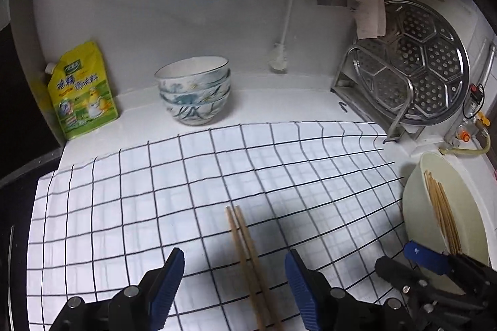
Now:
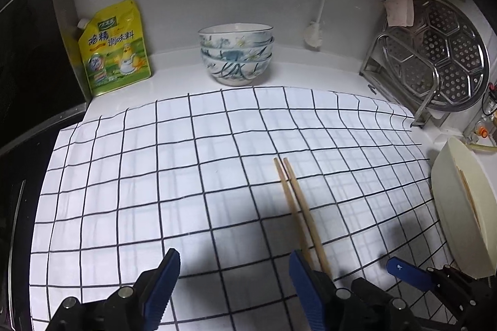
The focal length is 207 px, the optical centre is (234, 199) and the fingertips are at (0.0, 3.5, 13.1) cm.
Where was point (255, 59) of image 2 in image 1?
[210, 100]
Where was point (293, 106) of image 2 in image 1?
[250, 145]
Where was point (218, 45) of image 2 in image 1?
[172, 90]
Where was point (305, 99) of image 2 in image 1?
[264, 135]
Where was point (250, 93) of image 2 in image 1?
[206, 137]
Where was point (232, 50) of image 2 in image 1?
[186, 94]
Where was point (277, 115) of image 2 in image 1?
[233, 157]
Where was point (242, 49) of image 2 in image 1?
[195, 91]
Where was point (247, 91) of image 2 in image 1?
[204, 135]
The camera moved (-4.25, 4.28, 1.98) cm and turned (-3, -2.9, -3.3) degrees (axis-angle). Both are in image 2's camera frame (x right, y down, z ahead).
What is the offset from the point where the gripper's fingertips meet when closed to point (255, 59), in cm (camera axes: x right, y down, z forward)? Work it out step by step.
Same point in image 1: (210, 100)
Lens distortion: too large to triangulate
Depth by eye ~ 24.8 cm
Right of the camera ~ 3.0 cm
Down from the camera ~ -20.4 cm
From the fingertips = (right, down, depth) - fingertips = (3.0, -20.4, 24.8) - (0.0, 3.5, 13.1) = (3.0, -23.9, 11.7) cm
If I closed now, would that point be between the fingertips? no
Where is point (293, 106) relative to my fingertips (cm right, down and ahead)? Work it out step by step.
Same point in image 1: (250, 145)
Lens distortion: too large to triangulate
Depth by eye ~ 27.5 cm
Right of the camera ~ 8.7 cm
Down from the camera ~ -13.9 cm
From the fingertips = (right, down, depth) - fingertips = (8.7, -13.9, 27.5) - (0.0, 3.5, 13.1) = (8.7, -17.4, 14.4) cm
If I closed now, would that point be between the fingertips? no
